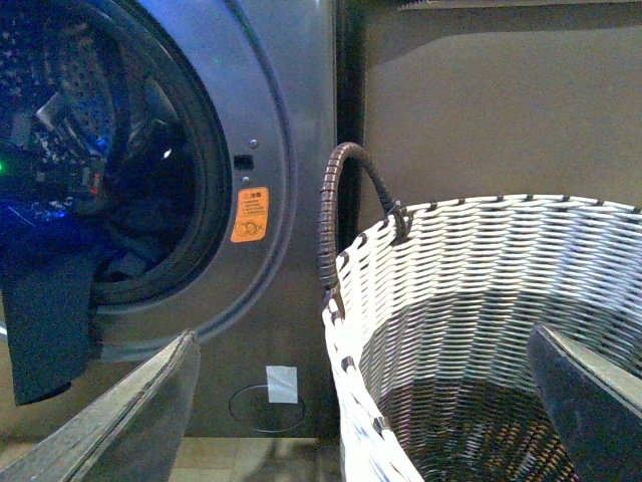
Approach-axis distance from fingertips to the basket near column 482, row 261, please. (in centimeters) The basket near column 482, row 261 is 30.0 centimeters ahead.
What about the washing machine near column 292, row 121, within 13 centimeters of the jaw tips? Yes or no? No
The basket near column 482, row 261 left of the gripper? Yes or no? No
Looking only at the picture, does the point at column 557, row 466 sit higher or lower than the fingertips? In the picture, the point at column 557, row 466 appears lower than the fingertips.
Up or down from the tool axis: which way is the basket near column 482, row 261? Move the gripper down.
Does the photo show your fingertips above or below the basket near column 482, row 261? In the photo, the fingertips are below the basket near column 482, row 261.
